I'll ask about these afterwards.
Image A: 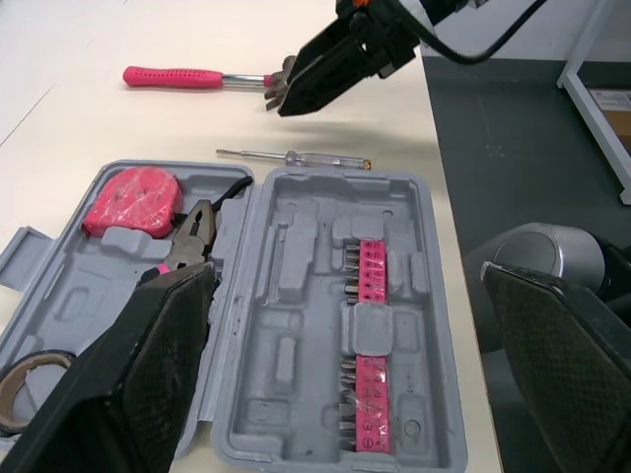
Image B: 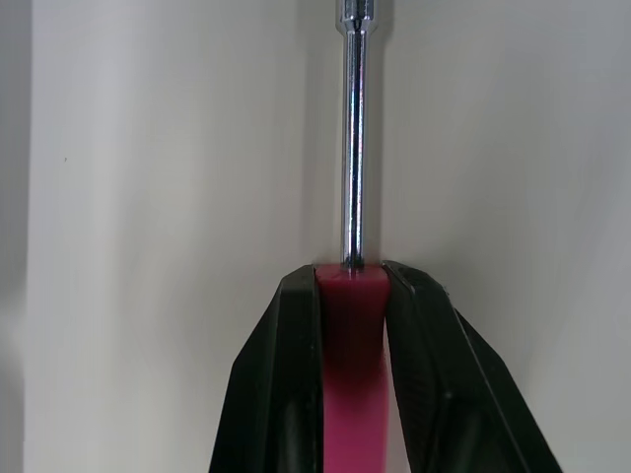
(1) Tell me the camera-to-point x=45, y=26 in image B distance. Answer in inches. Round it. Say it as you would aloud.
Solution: four inches
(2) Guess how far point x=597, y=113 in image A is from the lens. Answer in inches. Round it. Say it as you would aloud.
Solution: fifty-five inches
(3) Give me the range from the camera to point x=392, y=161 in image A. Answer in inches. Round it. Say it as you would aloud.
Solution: thirteen inches
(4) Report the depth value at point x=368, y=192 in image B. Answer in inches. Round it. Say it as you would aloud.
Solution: four inches
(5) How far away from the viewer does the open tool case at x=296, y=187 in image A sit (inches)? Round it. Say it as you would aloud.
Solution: eleven inches
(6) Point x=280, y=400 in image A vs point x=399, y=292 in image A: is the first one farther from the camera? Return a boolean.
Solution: false
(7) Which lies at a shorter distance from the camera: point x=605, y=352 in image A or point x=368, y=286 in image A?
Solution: point x=605, y=352 in image A
